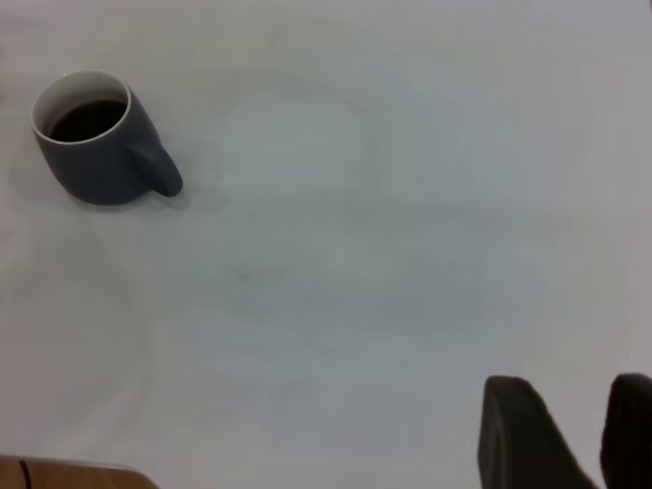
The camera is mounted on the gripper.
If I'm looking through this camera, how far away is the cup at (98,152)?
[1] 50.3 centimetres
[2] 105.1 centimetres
[1]
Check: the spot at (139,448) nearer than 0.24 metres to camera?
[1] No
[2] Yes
[1]
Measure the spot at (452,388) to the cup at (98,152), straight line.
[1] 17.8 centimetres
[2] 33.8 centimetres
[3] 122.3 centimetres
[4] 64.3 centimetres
[2]
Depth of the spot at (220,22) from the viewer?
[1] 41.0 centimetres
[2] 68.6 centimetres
[2]
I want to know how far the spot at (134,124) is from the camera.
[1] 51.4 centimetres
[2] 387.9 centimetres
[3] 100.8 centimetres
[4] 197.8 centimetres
[1]
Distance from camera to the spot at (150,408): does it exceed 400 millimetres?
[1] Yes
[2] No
[1]
